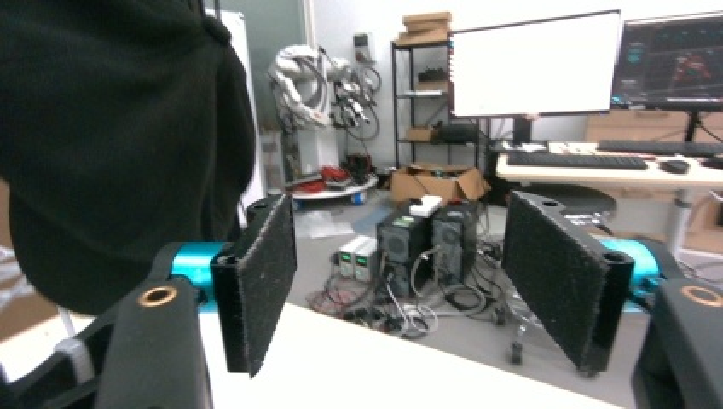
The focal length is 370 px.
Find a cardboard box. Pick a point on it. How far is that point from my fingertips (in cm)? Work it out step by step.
Where the fingertips would meet: pixel (390, 225), depth ≈ 11.2 cm
Cardboard box: pixel (451, 183), depth ≈ 249.7 cm
Forward = object depth − fingertip depth = 249.7 − 11.2 = 238.5 cm
Right of the fingertips ≈ 59.4 cm
Down from the fingertips ≈ -14.7 cm
Total distance = √(forward² + right² + down²) = √(238.5² + 59.4² + (-14.7)²) = 246.2 cm
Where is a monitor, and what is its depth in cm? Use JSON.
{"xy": [531, 67], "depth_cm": 146.2}
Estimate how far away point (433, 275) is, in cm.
179.0
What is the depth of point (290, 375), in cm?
44.0
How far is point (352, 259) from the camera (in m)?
1.855
